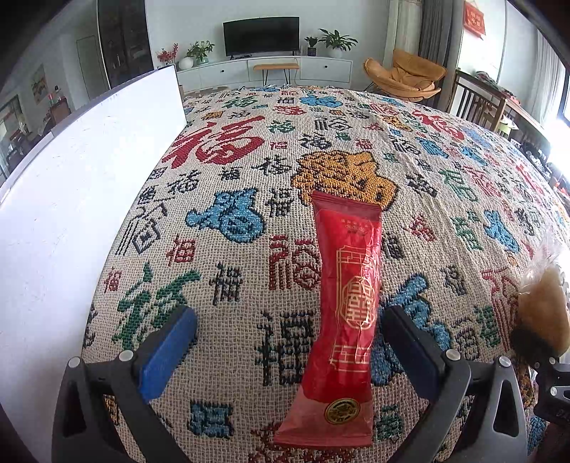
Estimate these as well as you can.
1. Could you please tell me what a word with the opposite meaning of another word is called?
It is called an antonym.
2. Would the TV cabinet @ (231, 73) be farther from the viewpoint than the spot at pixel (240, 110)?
yes
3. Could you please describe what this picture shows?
A gripper with dark, blue-tipped fingers is positioned around a red packet on a patterned cloth, with a living room in the background.
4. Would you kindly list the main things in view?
Red packet, patterned cloth, gripper fingers, white panel, television, cabinet, plants, chair
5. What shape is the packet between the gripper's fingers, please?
It is long, narrow and roughly rectangular.
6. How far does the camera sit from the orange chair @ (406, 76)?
Approximately 1364 mm.
